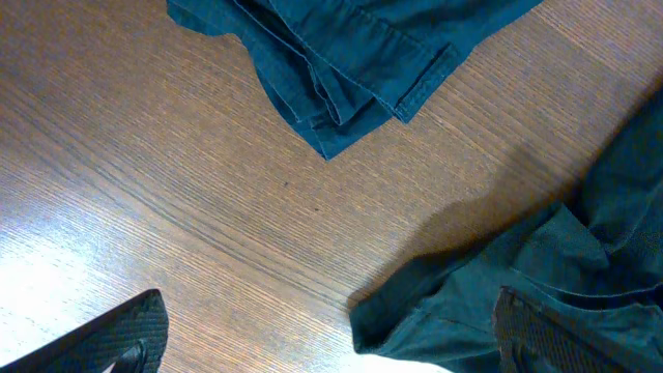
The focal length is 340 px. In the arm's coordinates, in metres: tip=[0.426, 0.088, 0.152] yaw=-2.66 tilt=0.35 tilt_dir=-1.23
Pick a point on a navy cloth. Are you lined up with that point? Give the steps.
Navy cloth: pixel (355, 57)
Going straight down, the gripper lands at: (320, 208)
Offset right in the picture ≈ 0.021 m
Offset up in the picture ≈ 0.101 m
Picture right, in the arm's axes = (cos(yaw), sin(yaw)) = (cos(-2.66), sin(-2.66)) = (-0.886, -0.463)
Picture up, in the arm's axes = (-sin(yaw), cos(yaw)) = (0.463, -0.886)
Move = offset right × picture right + offset up × picture up = 0.021 × (-0.886, -0.463) + 0.101 × (0.463, -0.886) = (0.028, -0.099) m
New position = tip + move = (0.426, 0.088) + (0.028, -0.099) = (0.454, -0.011) m
Length of the move = √(0.028² + (-0.099)²) = 0.103 m
Lined up (within 0.02 m)? 0.103 ≥ 0.02, so no
